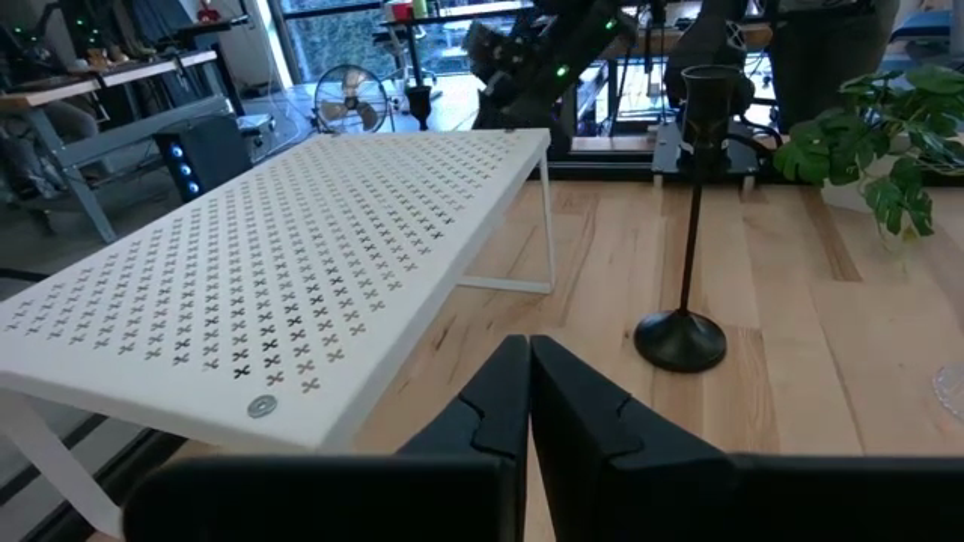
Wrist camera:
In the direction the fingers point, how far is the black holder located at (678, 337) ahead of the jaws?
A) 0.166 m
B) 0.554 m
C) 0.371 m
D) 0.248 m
D)
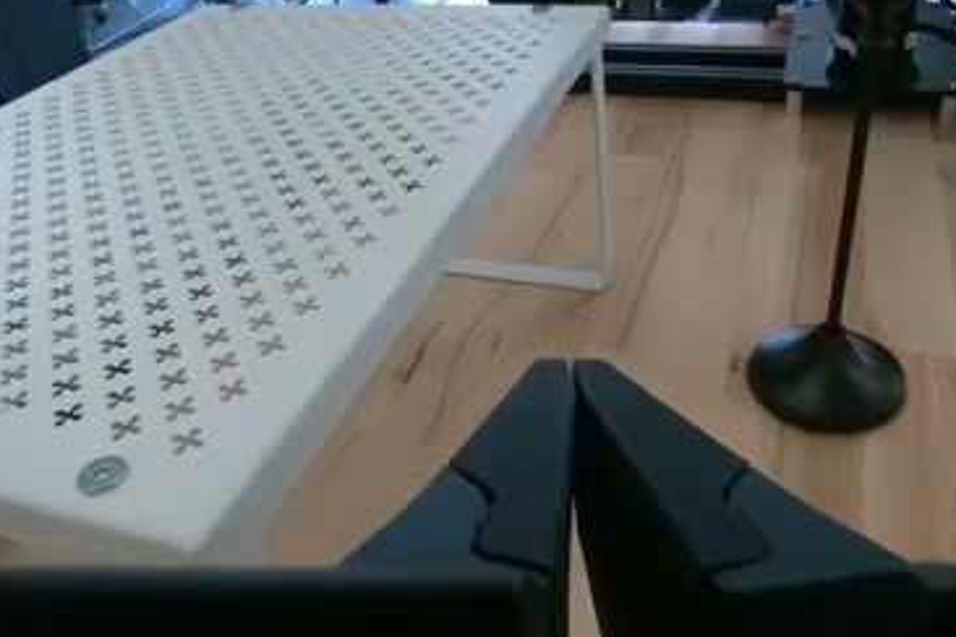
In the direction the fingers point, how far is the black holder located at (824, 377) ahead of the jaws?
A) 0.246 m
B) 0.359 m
A)
